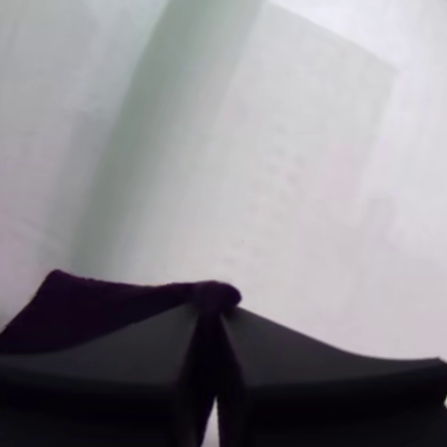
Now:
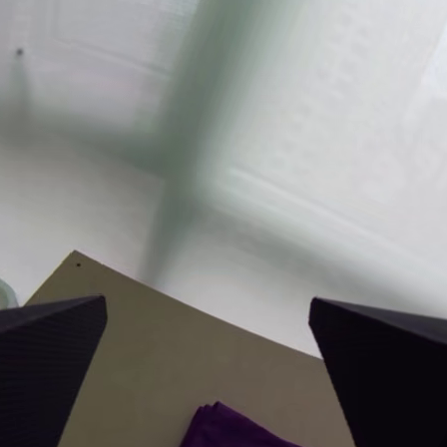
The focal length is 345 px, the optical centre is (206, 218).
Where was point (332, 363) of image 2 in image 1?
on the gripper
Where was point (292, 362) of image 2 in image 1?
out of view
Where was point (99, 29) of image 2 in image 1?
[0, 238]
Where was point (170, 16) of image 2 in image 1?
[54, 235]
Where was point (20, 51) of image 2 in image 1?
out of view
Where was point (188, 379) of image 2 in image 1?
out of view
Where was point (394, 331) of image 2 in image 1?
on the gripper
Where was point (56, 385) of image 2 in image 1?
on the gripper
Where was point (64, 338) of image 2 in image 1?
on the gripper
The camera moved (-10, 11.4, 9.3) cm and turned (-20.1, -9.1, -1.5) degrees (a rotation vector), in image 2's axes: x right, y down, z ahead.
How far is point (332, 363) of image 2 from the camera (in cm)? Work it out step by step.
Match in image 1: it moves with the camera, so can't triangulate
Depth ≈ 9.1 cm
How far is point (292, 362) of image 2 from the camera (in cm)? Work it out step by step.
Match in image 1: out of view, so can't triangulate
Depth ≈ 51.0 cm
